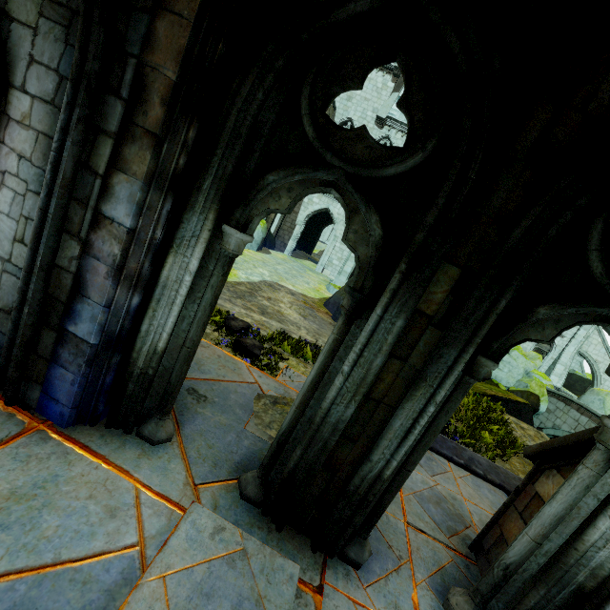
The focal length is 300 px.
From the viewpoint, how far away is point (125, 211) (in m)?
2.23

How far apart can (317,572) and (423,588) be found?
117 centimetres

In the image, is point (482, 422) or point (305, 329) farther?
point (305, 329)

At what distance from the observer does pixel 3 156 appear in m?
2.42

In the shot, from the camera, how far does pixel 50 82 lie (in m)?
2.24

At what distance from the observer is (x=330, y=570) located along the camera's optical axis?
2645 millimetres

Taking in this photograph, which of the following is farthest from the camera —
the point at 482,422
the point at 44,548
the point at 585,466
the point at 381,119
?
the point at 381,119

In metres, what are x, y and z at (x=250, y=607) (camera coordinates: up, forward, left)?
(-2.11, 2.12, 0.38)

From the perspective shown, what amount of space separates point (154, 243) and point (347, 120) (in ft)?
84.2

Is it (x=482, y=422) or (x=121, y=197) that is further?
(x=482, y=422)

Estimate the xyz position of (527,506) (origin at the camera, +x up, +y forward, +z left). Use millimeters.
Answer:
(-2131, 3225, -2353)

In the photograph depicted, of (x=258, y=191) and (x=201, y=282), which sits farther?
(x=201, y=282)

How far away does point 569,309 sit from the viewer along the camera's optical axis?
217cm

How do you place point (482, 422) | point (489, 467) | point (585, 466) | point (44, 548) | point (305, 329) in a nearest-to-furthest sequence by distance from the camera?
point (44, 548), point (585, 466), point (489, 467), point (482, 422), point (305, 329)

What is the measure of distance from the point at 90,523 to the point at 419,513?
3517 millimetres

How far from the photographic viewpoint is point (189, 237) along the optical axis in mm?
2447

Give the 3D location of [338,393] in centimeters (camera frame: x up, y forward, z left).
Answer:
(-72, 247, -27)

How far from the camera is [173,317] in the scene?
2.62 metres

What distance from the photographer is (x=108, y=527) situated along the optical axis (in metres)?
2.17

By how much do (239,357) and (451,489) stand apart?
396cm

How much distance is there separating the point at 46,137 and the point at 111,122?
685 millimetres

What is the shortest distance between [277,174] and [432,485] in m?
4.64

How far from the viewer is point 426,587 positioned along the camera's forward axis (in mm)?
2924
